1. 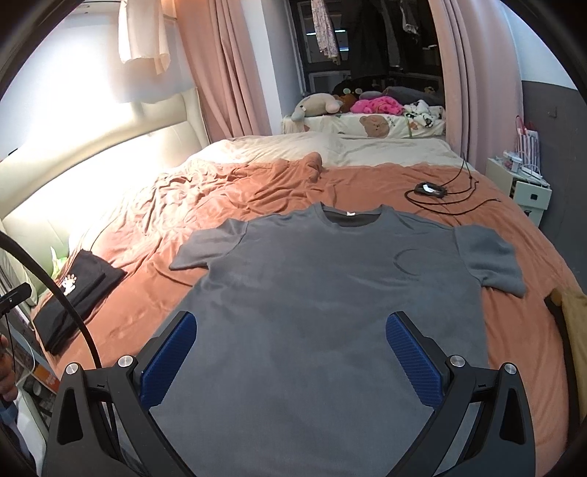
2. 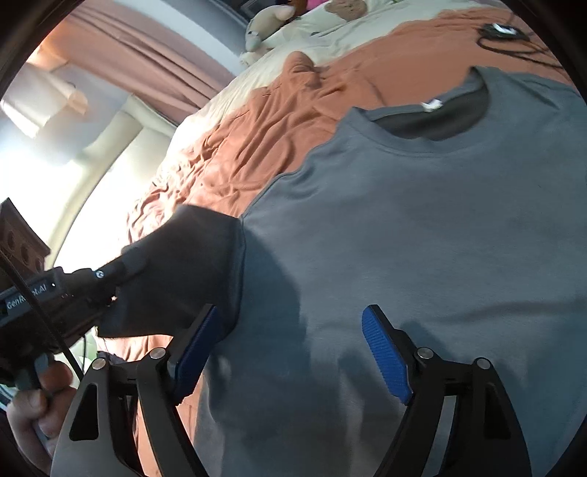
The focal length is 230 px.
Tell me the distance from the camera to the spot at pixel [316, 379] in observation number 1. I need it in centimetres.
about 25.8 centimeters
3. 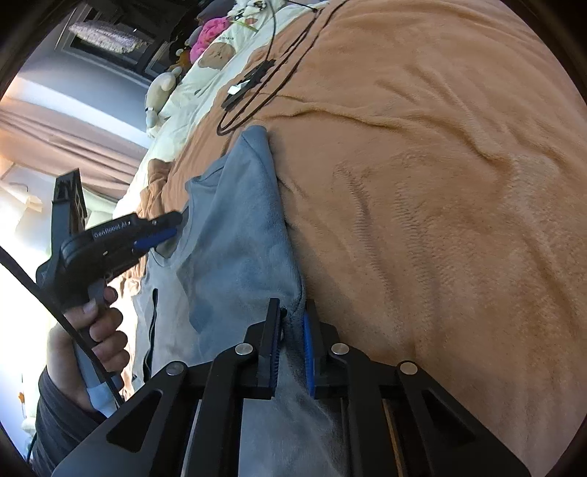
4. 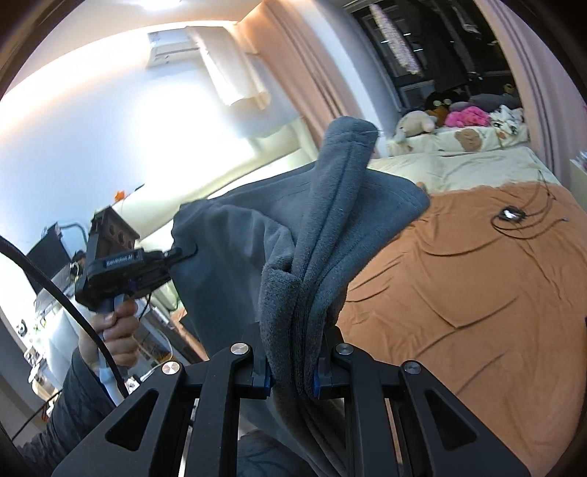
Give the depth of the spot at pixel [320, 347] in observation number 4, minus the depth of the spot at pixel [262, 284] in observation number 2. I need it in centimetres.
-10.6 centimeters
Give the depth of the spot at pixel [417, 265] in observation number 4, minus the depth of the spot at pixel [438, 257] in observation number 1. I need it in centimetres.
15.3 centimeters
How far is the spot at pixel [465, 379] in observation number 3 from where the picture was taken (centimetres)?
about 6.8 centimeters
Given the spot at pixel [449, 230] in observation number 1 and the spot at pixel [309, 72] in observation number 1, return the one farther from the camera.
the spot at pixel [309, 72] in observation number 1
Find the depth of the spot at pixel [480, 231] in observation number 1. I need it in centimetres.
about 41.9 centimeters
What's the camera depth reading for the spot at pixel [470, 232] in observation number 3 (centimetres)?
about 8.6 centimeters
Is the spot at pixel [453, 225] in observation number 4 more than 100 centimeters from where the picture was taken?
no
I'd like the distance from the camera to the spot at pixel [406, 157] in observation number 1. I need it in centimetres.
about 94.9 centimeters
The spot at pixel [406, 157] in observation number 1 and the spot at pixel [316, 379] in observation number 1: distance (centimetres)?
about 107.1 centimeters
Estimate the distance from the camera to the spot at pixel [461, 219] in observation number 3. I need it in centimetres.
about 9.0 centimeters
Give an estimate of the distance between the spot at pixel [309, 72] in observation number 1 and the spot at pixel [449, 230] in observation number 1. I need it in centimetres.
about 247.8 centimeters
